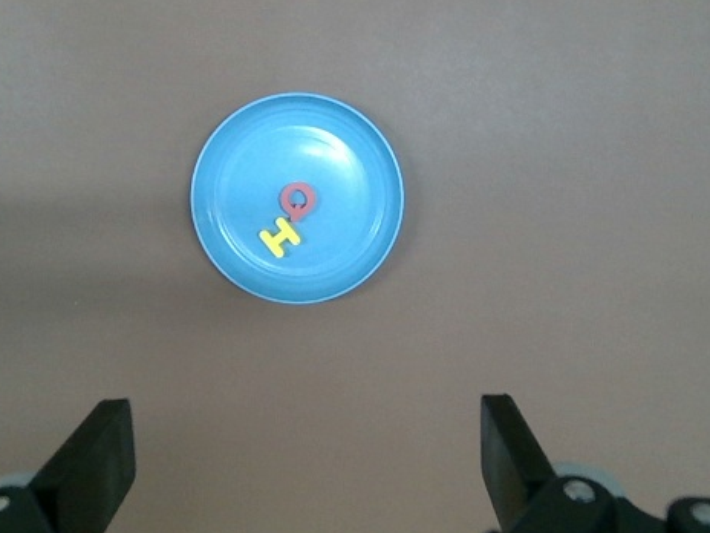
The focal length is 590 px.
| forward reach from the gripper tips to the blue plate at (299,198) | 0.407 m. |
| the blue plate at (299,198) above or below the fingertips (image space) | Above. |
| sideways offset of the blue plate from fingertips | Left by 0.032 m. |
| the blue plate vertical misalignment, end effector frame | Up by 0.004 m. |
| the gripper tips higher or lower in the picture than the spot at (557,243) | Lower. |
